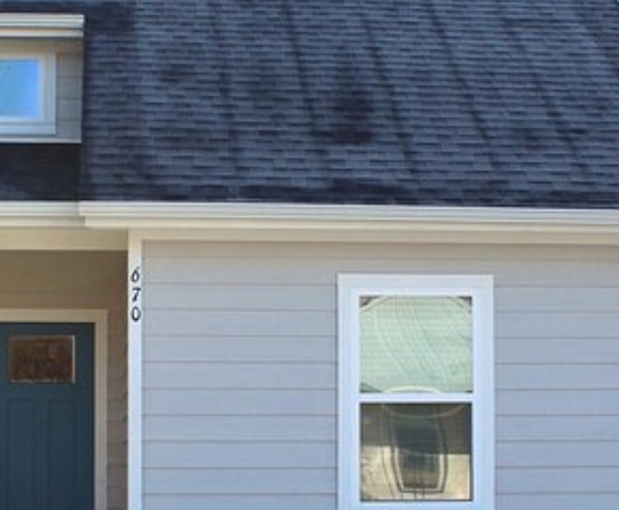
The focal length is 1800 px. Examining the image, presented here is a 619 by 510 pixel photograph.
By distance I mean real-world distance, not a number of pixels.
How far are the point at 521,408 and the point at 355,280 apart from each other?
1451mm

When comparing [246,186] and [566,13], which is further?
[566,13]

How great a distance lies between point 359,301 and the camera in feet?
40.2

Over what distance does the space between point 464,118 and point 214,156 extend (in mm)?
1995

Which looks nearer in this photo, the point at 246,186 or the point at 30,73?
the point at 246,186

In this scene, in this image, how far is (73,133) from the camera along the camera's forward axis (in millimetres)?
14132

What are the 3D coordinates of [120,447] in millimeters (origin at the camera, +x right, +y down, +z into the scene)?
(-1503, 1529, 14321)

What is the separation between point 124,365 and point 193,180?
2.58 meters

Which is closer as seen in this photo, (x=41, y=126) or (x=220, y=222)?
(x=220, y=222)

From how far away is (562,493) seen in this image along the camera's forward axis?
1242cm

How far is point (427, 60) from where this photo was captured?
1382 centimetres

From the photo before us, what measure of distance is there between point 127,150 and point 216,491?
239 cm

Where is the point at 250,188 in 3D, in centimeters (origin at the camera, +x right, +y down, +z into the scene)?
(-39, -44, 1193)

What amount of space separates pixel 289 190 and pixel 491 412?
208cm

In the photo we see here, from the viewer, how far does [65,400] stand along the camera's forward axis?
47.1 ft

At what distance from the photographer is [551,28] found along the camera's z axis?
14537 millimetres

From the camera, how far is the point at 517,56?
46.2 feet

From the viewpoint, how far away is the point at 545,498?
12.4m

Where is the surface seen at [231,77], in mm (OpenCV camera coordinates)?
(-574, -1306, 13271)

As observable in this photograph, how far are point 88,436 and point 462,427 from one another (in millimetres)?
3453

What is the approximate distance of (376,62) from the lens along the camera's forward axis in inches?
539
